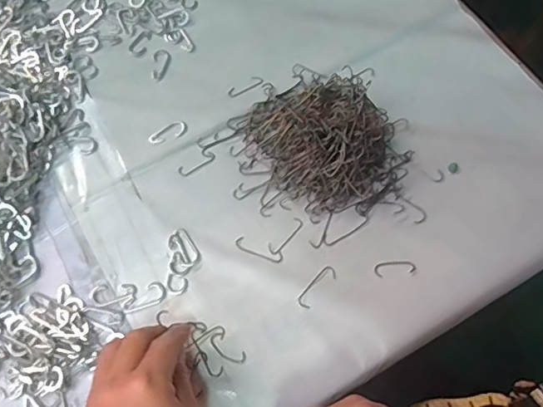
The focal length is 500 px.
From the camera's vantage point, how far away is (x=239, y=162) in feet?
1.55

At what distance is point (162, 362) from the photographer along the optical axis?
1.050ft

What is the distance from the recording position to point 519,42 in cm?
85.3

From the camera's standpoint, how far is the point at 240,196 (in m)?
0.46

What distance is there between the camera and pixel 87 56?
0.53 meters

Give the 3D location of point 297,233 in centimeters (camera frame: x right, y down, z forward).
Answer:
(2.3, 2.7, 44.0)

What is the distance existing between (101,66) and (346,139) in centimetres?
27.8

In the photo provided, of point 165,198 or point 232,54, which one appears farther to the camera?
point 232,54

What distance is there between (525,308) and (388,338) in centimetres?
121.4

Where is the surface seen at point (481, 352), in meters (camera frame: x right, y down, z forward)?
(0.632, 0.449, 1.491)

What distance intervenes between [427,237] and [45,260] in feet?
1.09

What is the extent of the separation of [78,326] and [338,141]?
0.862ft

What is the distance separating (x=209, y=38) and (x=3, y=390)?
0.38 metres

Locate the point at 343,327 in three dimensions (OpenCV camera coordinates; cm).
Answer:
(5.8, 10.0, 40.3)

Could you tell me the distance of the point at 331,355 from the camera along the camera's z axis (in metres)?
0.40

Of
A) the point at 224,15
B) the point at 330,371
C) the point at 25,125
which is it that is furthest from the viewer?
the point at 224,15

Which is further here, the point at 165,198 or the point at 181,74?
the point at 181,74

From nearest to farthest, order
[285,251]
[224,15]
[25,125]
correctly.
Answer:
1. [285,251]
2. [25,125]
3. [224,15]

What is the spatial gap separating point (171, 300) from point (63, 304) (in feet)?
0.29

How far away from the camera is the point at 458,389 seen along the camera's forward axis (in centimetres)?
150.9

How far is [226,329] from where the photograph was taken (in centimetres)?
41.0

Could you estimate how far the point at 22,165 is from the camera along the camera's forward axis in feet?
1.52

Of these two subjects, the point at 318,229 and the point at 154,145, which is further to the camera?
the point at 154,145
